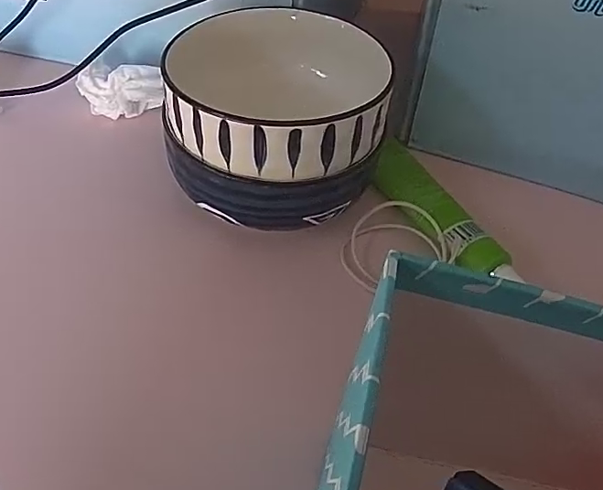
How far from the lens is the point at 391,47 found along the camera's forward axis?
1.508ft

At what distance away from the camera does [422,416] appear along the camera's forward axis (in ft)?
0.76

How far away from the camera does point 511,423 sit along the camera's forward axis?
0.732 ft

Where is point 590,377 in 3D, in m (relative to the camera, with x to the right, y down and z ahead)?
(0.090, 0.038, 0.195)

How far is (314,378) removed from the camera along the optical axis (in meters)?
0.28

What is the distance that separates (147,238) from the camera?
1.057ft

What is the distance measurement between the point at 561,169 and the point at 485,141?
4.7 centimetres

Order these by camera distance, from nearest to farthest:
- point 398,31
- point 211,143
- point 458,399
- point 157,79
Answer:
point 458,399
point 211,143
point 157,79
point 398,31

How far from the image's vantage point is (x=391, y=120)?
1.305 ft

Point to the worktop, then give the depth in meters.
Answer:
[37, 367], 0.269 meters

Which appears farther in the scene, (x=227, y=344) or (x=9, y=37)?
(x=9, y=37)

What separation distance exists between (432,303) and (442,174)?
0.20m

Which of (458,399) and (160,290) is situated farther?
(160,290)

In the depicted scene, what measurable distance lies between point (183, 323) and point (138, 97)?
5.88 inches

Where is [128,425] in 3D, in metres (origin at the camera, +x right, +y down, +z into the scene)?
(-0.068, 0.071, 0.257)

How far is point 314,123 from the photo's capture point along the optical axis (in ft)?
0.88

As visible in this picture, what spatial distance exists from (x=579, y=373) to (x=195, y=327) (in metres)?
0.16

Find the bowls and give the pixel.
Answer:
(275, 120)

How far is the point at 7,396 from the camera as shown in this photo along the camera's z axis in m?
0.26
